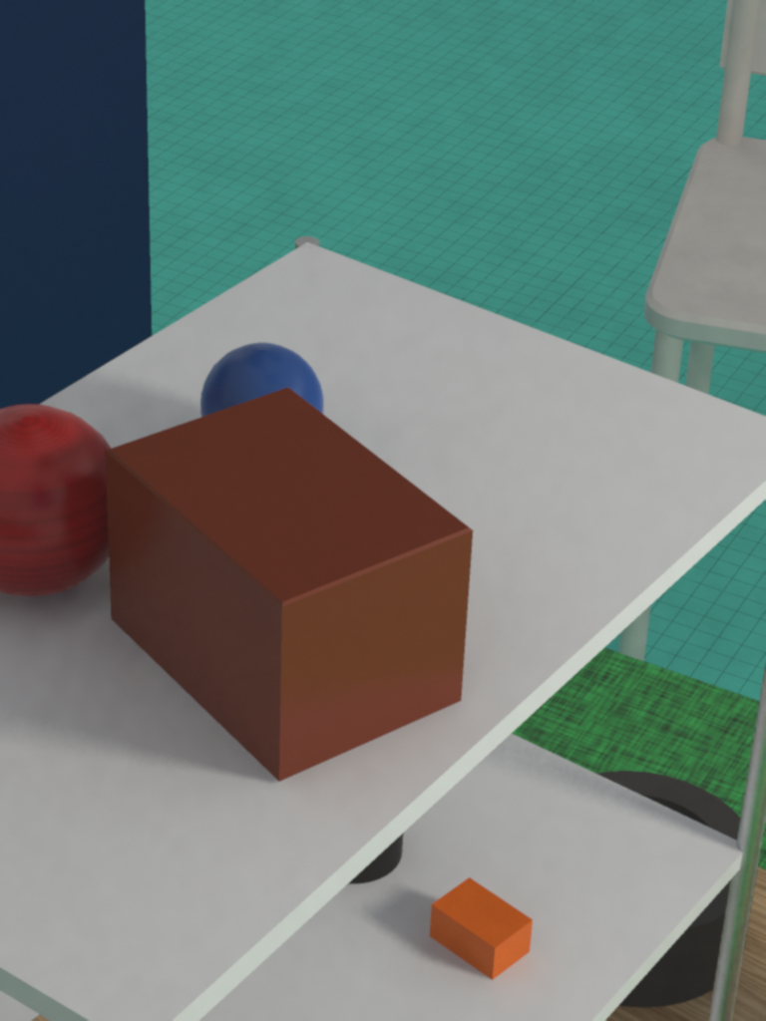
Need the farther of the box seen at [287, 578] and the surface at [693, 972] from the camera. Probably the surface at [693, 972].
Between the ball seen at [50, 501] and the block seen at [481, 928], which is at greater depth? The block is further.
Please tell me whether the surface at [697, 954] or the surface at [721, 327] is farther from the camera. My answer is the surface at [721, 327].
Let me check the distance from the block seen at [481, 928] to the ball seen at [50, 501]. About 10.2 inches, straight-line.
Distance of the box seen at [287, 578] relative to the surface at [697, 954]? Roughly 20.9 inches.
